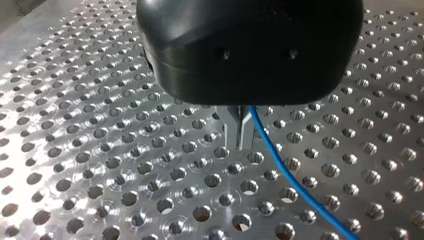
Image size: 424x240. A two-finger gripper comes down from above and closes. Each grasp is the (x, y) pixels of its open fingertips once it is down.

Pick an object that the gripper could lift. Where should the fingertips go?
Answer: [[265, 186], [293, 153]]

